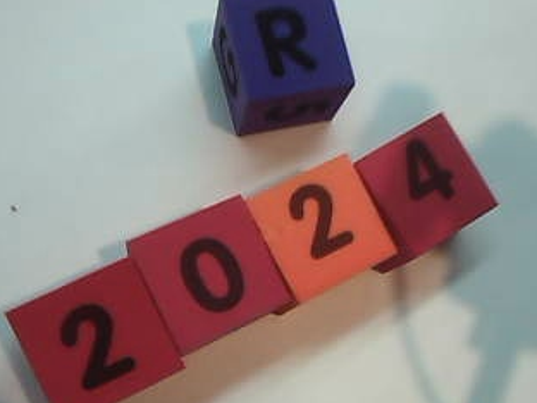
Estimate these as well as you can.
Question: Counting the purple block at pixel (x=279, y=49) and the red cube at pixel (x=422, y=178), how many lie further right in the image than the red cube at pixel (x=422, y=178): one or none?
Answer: none

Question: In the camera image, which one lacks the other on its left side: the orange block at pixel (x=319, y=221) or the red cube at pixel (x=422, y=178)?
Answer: the orange block

